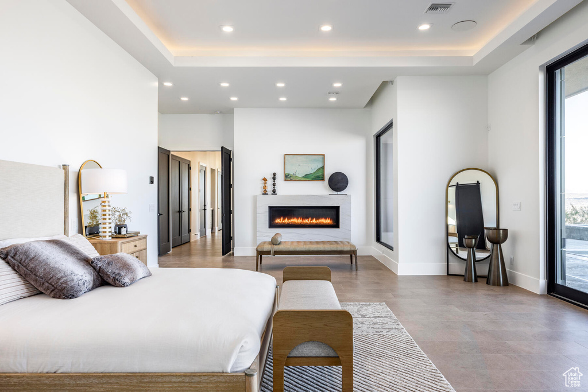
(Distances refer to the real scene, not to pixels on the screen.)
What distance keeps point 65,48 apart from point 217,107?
11.7 ft

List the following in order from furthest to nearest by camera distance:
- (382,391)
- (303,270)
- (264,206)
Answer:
(264,206), (303,270), (382,391)

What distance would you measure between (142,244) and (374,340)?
2.63 metres

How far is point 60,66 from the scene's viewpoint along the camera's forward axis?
3010 mm

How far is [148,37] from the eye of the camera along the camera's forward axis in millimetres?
3799

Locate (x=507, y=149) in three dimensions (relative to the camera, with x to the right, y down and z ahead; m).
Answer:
(2.85, -0.62, 4.50)

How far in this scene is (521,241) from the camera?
4219 millimetres

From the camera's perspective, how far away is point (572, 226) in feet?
11.6

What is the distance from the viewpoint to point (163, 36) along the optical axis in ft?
14.0

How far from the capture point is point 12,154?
2.51m

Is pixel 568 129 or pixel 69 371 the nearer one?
pixel 69 371

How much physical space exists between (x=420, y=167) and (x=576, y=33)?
226cm

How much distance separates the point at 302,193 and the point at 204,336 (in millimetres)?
5440

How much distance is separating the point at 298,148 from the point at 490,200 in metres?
3.53

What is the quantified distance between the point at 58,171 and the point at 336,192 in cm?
484

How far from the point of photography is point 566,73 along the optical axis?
11.9 ft

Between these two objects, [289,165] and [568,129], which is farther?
[289,165]

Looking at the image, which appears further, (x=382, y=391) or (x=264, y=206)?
(x=264, y=206)

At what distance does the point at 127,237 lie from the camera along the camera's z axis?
3559mm

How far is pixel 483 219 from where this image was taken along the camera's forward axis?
4.77m

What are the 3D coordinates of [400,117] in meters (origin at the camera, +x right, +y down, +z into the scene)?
(1.59, -1.17, 5.02)

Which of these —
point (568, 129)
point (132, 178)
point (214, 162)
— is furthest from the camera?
point (214, 162)

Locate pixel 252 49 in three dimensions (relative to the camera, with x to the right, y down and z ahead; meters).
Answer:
(-0.57, -2.03, 4.65)
